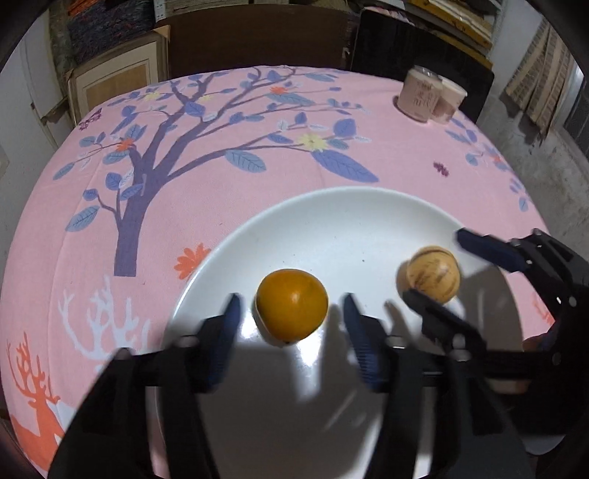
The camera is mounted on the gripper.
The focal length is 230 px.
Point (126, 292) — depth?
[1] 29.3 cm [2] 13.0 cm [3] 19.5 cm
2

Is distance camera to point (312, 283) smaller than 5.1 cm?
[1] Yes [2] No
2

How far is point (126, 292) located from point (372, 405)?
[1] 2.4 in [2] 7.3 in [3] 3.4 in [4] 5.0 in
2

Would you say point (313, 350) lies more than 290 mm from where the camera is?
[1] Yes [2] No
2

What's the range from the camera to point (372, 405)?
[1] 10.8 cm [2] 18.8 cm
1

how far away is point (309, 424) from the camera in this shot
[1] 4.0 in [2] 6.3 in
1

